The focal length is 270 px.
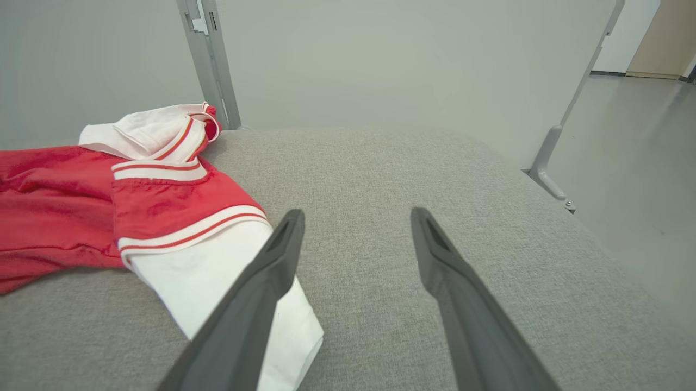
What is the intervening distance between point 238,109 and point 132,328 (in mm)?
639

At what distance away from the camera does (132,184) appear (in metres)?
0.194

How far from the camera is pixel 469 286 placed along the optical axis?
2.70 inches

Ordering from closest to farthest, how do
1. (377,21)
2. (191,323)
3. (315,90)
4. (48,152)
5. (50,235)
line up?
1. (191,323)
2. (50,235)
3. (48,152)
4. (377,21)
5. (315,90)

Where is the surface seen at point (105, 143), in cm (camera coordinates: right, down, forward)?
(-26.1, -5.6, 28.0)

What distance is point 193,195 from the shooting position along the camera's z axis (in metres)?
0.219

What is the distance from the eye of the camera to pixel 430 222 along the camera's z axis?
94mm

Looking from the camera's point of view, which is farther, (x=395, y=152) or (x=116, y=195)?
(x=395, y=152)

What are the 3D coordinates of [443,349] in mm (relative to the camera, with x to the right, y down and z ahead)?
(61, 97, 166)

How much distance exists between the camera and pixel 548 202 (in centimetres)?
30.2

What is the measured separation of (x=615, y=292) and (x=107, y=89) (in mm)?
950

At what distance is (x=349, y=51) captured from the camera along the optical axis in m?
0.645

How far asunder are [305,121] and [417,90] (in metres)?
0.318

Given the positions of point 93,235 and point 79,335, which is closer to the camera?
point 79,335

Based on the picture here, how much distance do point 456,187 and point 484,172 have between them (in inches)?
2.55

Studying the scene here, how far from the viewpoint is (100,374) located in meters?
0.143

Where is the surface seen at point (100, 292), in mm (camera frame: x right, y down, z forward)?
(-170, 68, 177)

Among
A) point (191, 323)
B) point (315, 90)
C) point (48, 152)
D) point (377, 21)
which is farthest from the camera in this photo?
point (315, 90)

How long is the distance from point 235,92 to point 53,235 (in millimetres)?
575

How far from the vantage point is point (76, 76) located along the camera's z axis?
0.585m

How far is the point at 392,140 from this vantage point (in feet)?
1.320

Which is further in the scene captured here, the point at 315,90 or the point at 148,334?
the point at 315,90

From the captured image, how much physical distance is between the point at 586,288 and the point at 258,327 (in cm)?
26.2
